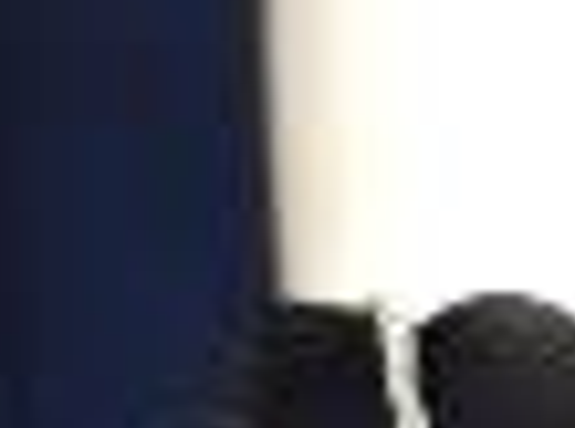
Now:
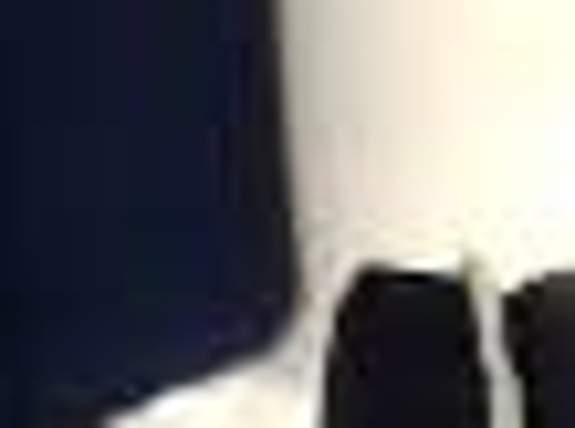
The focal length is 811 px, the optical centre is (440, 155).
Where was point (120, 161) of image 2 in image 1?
[117, 254]
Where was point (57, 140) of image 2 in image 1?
[58, 237]
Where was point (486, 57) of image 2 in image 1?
[479, 167]
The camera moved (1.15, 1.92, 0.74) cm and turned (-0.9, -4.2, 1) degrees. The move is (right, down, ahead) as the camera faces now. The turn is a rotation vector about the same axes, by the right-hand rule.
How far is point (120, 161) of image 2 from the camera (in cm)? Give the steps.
Same point in image 1: (117, 254)
Lens distortion: too large to triangulate
Estimated depth: about 17.2 cm
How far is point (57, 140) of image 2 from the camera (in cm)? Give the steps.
Same point in image 1: (58, 237)
Lens distortion: too large to triangulate
Estimated depth: about 16.0 cm
